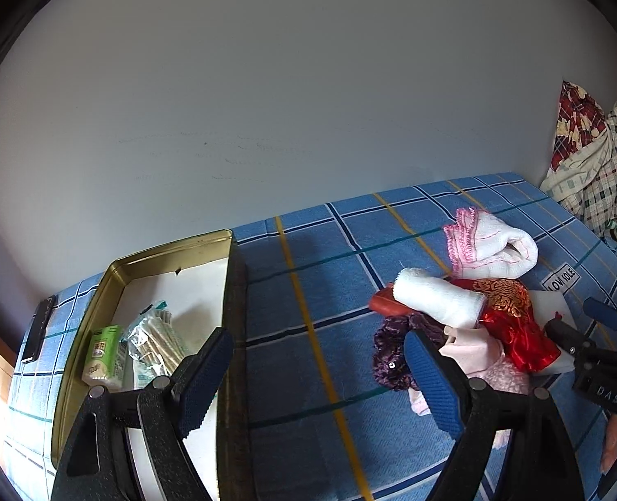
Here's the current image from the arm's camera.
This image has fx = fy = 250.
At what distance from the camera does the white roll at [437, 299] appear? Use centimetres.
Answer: approximately 16.9 cm
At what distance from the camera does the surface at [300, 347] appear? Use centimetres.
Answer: approximately 20.5 cm
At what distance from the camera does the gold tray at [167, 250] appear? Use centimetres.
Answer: approximately 28.1 cm
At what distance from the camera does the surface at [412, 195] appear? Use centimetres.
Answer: approximately 37.2 cm
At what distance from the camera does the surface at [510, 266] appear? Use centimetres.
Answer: approximately 18.7 cm
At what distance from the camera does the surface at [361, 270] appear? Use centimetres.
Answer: approximately 26.4 cm
